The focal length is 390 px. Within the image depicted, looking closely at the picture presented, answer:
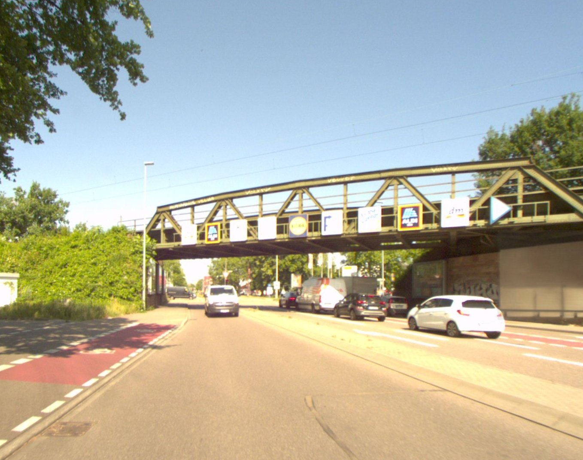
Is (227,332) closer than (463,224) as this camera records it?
Yes

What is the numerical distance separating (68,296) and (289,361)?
1916cm

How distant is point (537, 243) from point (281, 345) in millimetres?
20553

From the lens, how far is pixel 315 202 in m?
26.8

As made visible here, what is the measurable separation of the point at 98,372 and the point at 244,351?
14.2ft

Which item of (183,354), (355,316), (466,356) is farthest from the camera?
(355,316)

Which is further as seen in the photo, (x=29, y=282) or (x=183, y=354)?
(x=29, y=282)

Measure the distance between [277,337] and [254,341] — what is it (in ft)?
3.92

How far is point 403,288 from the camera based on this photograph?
36173mm

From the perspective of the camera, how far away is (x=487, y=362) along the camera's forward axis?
32.0ft

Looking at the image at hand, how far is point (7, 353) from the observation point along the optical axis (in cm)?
804

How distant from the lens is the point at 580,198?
22070 millimetres

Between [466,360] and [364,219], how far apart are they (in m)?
15.7

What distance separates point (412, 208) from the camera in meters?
24.5

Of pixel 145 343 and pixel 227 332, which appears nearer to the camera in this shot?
pixel 145 343

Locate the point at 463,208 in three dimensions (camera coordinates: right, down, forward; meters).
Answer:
(8.73, -0.95, 23.44)

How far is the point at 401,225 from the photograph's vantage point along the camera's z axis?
80.4 feet

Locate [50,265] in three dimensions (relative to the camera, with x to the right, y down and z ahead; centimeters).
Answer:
(-1862, 249, 2719)

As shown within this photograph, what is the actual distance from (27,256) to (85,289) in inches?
378

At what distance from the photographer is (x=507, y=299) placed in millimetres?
25450

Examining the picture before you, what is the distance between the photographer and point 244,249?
3144 cm

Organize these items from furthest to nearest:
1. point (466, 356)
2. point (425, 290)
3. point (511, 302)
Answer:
point (425, 290) → point (511, 302) → point (466, 356)

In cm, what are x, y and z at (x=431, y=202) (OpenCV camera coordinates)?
(743, -137, 2446)
